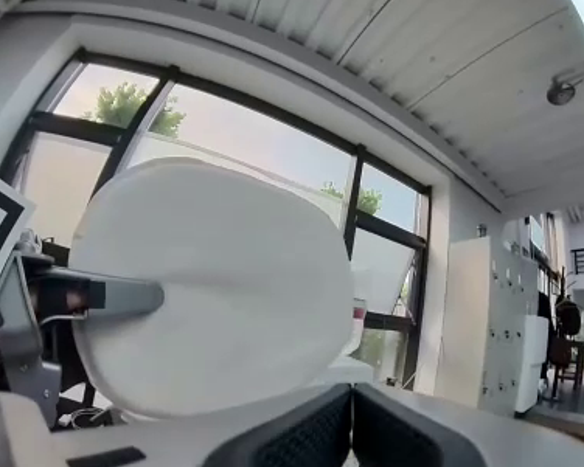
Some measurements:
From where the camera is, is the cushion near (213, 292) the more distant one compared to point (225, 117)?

No

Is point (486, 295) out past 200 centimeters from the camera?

No

